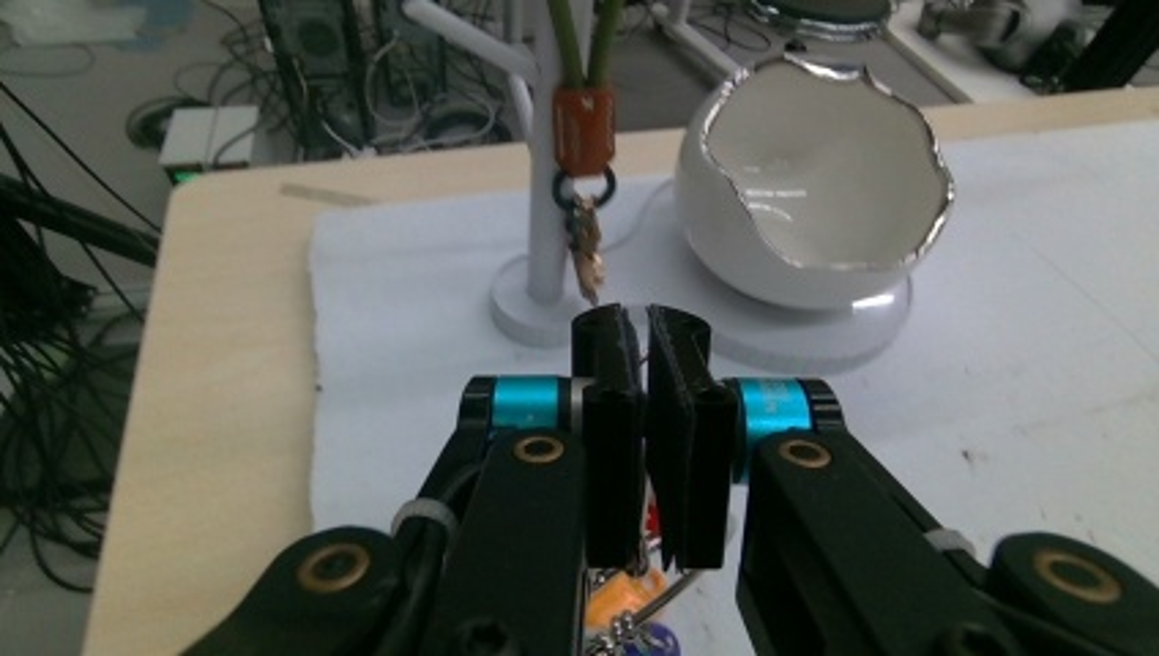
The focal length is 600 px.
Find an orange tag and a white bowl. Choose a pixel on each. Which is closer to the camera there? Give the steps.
Orange tag: pixel (586, 105), depth ≈ 21.6 cm
White bowl: pixel (815, 187), depth ≈ 35.2 cm
Compare the depths: 21.6 < 35.2
Answer: orange tag
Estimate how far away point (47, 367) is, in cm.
87.3
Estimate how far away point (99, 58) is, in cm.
162.6
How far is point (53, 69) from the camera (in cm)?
157.6
